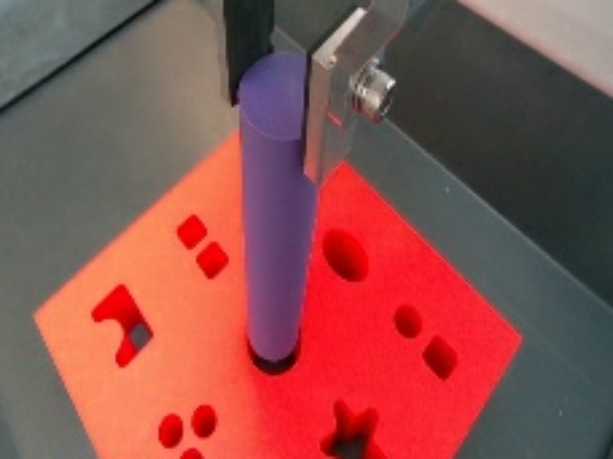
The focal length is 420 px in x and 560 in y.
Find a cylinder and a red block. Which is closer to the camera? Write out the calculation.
Cylinder: at (280, 202), depth ≈ 16.0 cm
Red block: at (399, 361), depth ≈ 26.1 cm
Comparison: 16.0 < 26.1
Answer: cylinder
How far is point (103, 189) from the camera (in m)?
0.39
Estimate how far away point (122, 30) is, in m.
0.50
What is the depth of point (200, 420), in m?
0.26
